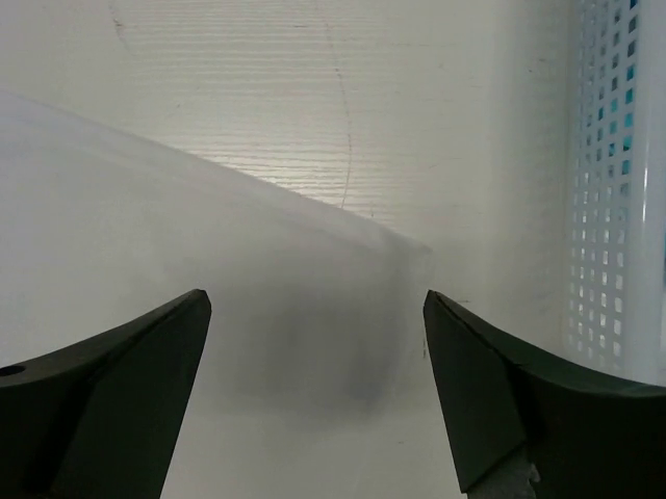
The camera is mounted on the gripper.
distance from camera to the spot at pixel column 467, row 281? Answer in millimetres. 257mm.
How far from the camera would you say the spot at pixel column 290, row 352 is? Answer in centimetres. 25.1cm.
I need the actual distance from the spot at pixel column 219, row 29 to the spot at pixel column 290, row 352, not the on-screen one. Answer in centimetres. 19.6cm.
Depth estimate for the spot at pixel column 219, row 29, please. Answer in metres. 0.233m.
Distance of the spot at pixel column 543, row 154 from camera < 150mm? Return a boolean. False
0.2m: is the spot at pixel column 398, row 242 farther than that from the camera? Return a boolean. True
